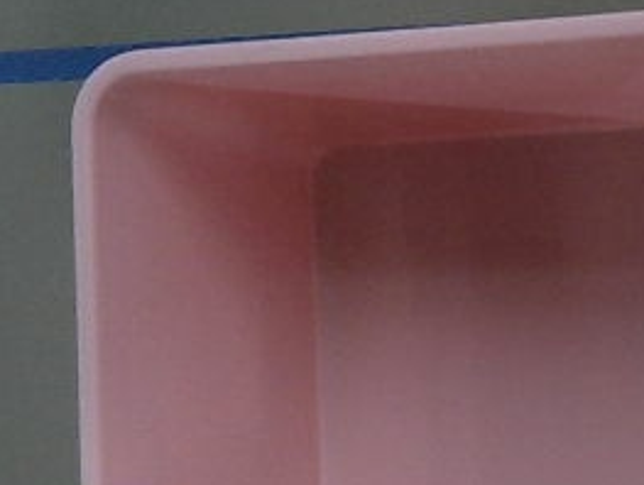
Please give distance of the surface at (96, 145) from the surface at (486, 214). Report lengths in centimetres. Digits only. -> 11.3
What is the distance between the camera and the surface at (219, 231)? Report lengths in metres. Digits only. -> 0.273
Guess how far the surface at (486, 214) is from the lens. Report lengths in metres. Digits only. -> 0.299
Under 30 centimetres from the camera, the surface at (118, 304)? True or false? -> true
